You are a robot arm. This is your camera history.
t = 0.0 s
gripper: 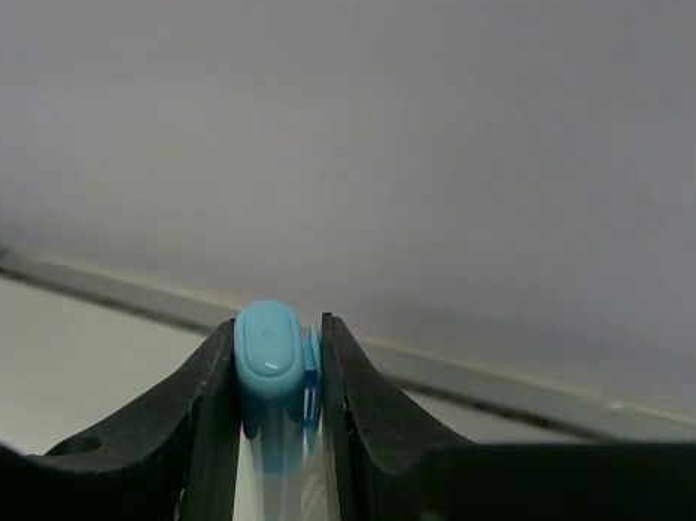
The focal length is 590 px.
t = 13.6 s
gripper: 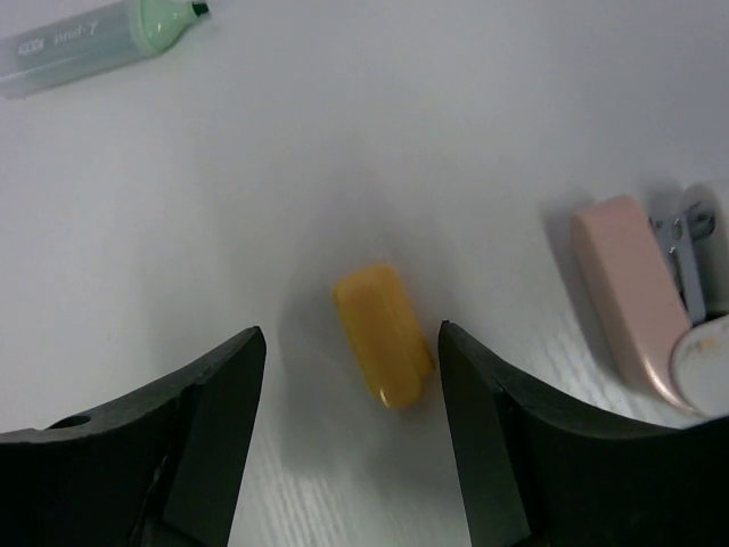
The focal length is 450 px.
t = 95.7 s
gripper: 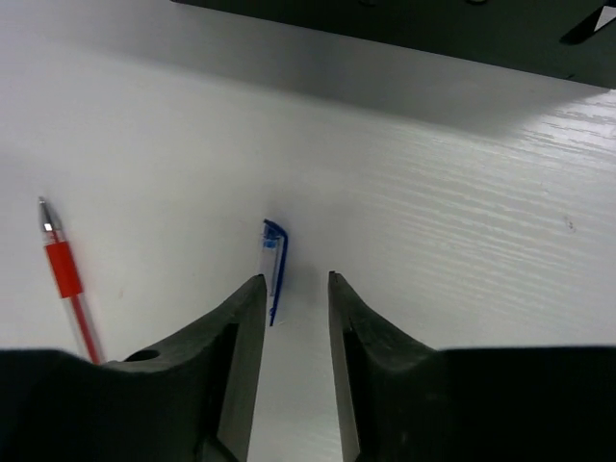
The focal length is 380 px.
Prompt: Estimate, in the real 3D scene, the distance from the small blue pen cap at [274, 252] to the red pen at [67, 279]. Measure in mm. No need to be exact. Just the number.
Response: 115

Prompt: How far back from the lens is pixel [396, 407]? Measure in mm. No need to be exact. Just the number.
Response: 50

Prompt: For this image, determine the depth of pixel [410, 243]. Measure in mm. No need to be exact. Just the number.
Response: 167

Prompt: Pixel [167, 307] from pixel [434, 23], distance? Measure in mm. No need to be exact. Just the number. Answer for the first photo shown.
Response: 376

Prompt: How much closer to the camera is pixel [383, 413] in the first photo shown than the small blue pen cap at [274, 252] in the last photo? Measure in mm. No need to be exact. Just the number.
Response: 93

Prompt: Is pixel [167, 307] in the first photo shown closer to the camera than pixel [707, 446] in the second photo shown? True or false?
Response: False.

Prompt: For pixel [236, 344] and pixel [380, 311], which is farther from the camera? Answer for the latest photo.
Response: pixel [380, 311]

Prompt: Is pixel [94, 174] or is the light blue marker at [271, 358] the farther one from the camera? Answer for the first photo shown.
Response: pixel [94, 174]

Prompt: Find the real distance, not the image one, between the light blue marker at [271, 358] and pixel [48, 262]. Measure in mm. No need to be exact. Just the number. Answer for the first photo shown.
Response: 574

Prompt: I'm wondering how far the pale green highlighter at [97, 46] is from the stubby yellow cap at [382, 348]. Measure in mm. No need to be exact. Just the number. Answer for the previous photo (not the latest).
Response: 169

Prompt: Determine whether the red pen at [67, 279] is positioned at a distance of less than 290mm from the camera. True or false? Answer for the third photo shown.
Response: True.

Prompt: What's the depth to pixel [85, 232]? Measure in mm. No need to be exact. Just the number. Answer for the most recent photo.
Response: 199

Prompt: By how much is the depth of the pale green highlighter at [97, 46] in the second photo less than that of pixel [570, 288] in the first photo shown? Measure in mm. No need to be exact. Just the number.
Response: 156

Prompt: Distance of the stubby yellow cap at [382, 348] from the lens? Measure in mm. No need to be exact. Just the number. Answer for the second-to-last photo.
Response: 141

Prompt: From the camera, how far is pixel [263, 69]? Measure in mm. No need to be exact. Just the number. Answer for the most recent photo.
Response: 168

